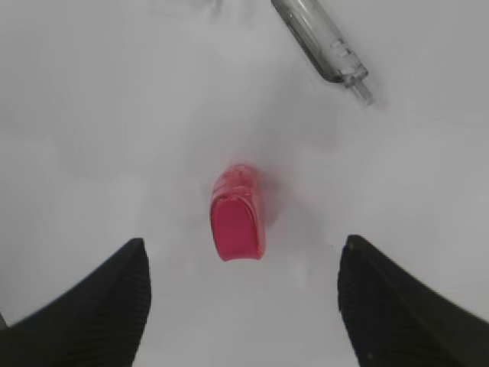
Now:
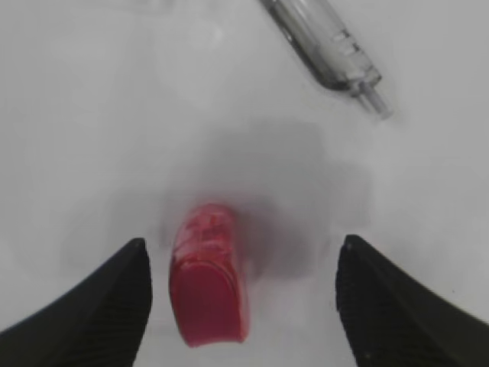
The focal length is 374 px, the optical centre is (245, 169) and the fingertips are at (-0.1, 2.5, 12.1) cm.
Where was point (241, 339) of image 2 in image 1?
[258, 256]
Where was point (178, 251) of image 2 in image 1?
[216, 192]
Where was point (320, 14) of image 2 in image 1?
[323, 26]
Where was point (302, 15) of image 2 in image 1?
[310, 27]
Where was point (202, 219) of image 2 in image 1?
[233, 173]
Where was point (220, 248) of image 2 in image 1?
[245, 191]
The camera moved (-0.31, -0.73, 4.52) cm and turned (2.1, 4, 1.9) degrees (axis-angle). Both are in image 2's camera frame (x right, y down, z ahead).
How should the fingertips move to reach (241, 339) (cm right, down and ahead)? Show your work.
Match in image 1: (258, 256)
Lens distortion: small
With the camera's turn undone = (258, 256) rotated by (-2.1, -4, -1.9) degrees = (235, 271)
Disparity in y = 271 - 339 = -68 px
Pixels from centre = 271 - 169 = 102 px
Depth = (focal length · move down - pixels from centre · move ahead) / disparity = (374 · (-0.73) - 102 · 4.52) / (-68) = (-273.02 - 461.04) / (-68) = -734.06 / (-68) = 10.8 cm
Right of the camera = (x - centre x) · depth / focal length = (241 - 245) · 10.8 / 374 = -0.1 cm
Down from the camera = (y - centre y) · depth / focal length = (339 - 169) · 10.8 / 374 = 4.9 cm
From the fingertips = (right, down, depth) - fingertips = (-0.1, 4.9, 10.8) - (-0.1, 2.5, 12.1) = (0.0, 2.4, -1.3) cm
Between the fingers? maybe
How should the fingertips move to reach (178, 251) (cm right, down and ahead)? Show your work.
Match in image 1: (216, 192)
Lens distortion: small
With the camera's turn undone = (216, 192) rotated by (-2.1, -4, -1.9) degrees = (190, 207)
Disparity in y = 207 - 251 = -44 px
Pixels from centre = 207 - 169 = 38 px
Depth = (focal length · move down - pixels from centre · move ahead) / disparity = (374 · (-0.73) - 38 · 4.52) / (-44) = (-273.02 - 171.76) / (-44) = -444.78 / (-44) = 10.1 cm
Right of the camera = (x - centre x) · depth / focal length = (178 - 245) · 10.1 / 374 = -1.8 cm
Down from the camera = (y - centre y) · depth / focal length = (251 - 169) · 10.1 / 374 = 2.2 cm
From the fingertips = (right, down, depth) - fingertips = (-1.8, 2.2, 10.1) - (-0.1, 2.5, 12.1) = (-1.7, -0.3, -2.0) cm
Between the fingers? maybe
